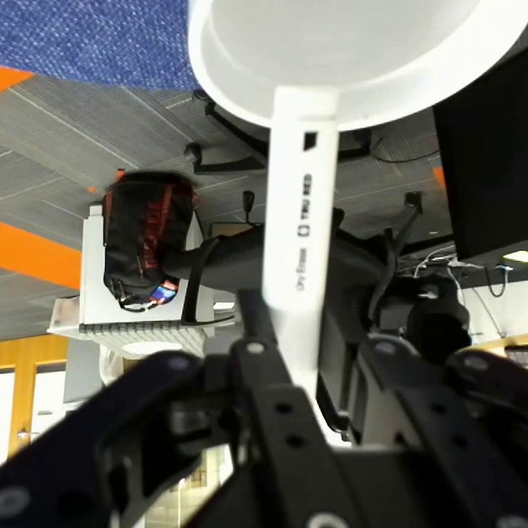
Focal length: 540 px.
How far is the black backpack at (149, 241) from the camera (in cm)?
221.3
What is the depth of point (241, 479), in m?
0.089
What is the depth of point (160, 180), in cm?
220.6
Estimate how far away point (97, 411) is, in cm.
10.3
